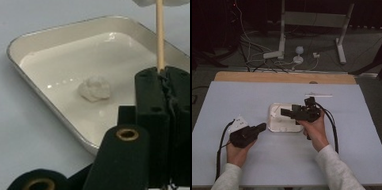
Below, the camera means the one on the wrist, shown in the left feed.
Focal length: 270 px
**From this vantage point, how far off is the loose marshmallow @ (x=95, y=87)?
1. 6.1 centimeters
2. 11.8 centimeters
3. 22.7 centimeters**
3

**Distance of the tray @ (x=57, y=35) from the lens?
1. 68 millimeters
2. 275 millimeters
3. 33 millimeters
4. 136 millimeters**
2

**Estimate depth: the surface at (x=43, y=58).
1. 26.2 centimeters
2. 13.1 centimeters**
1

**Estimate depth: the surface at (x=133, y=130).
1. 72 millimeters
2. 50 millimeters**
1

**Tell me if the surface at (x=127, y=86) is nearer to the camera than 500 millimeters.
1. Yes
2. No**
1

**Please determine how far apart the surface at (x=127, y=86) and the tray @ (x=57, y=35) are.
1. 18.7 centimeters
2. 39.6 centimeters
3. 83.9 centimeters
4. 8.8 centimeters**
4

